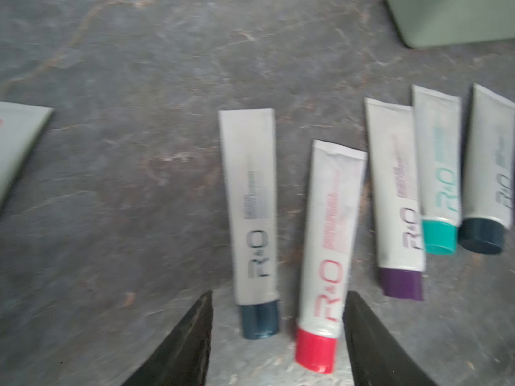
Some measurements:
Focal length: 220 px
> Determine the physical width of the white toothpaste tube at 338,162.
0.034 metres
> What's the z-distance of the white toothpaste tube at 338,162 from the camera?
0.189 metres
